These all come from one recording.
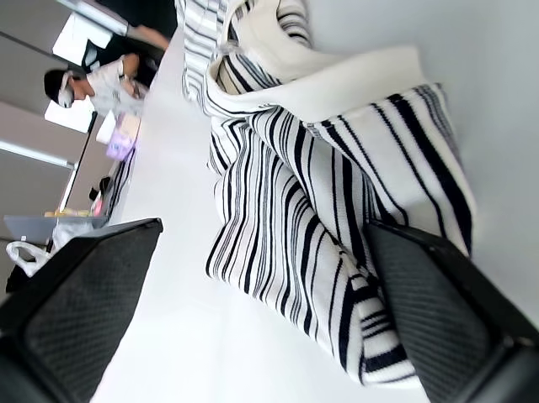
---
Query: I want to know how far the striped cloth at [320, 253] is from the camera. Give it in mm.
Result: Somewhere near 102 millimeters.
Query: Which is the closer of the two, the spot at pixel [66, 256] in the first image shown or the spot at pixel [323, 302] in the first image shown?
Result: The spot at pixel [66, 256] in the first image shown, it seems.
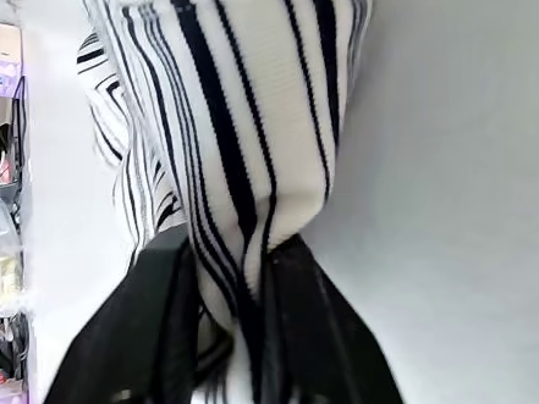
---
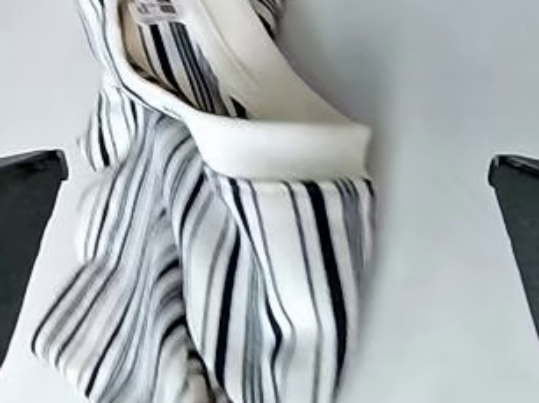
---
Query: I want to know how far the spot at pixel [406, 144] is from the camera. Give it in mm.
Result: About 167 millimeters.
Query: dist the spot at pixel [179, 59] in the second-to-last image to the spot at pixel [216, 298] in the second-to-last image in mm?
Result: About 46 millimeters, straight-line.
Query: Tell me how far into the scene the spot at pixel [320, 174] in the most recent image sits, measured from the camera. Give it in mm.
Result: Somewhere near 150 millimeters.
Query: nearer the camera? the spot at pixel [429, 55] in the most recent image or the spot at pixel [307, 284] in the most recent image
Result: It looks like the spot at pixel [307, 284] in the most recent image is nearer.
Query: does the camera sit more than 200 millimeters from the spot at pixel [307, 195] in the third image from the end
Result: No.
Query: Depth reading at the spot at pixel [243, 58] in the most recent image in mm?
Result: Its depth is about 186 millimeters.
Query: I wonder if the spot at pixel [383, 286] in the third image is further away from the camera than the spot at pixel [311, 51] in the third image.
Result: No.
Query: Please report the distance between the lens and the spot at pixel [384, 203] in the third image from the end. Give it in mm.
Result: Estimated at 84 millimeters.
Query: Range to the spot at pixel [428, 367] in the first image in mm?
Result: Its depth is about 63 millimeters.
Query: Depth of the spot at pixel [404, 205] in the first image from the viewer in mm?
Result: Close to 80 millimeters.
